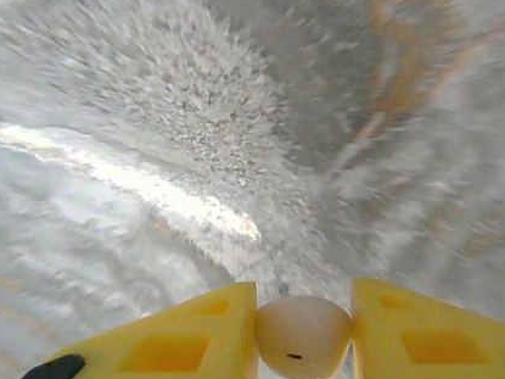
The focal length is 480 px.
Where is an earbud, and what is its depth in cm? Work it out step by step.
Position in the image: (301, 336)
Edges: (287, 378), (313, 297)
Apparent span = sqrt((313 - 287)^2 + (378 - 297)^2) = 85 px
Actual span ≈ 1.5 cm
Depth = focal length * actual span / apparent span = 480 * 1.5 / 85 = 8.5 cm
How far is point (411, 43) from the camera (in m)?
0.109
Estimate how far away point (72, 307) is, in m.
0.137
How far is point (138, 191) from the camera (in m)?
0.123
